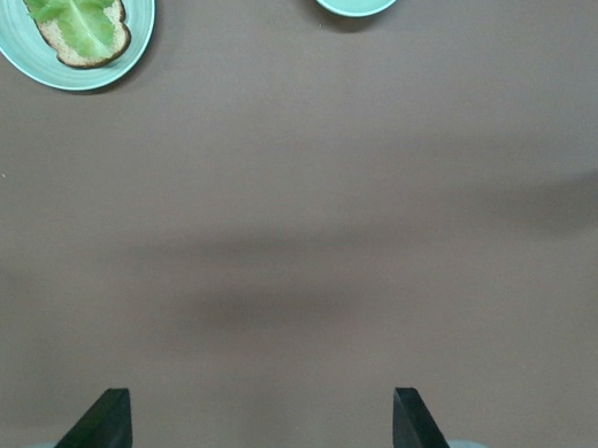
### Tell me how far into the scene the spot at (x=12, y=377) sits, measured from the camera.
~62.5 cm.

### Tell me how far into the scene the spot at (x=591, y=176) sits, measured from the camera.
~61.8 cm.

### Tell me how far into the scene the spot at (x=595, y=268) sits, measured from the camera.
~64.8 cm.

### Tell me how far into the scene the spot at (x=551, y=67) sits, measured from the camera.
~58.3 cm.

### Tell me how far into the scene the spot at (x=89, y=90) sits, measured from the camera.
~55.1 cm.

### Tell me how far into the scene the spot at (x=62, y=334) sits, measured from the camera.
~61.6 cm.

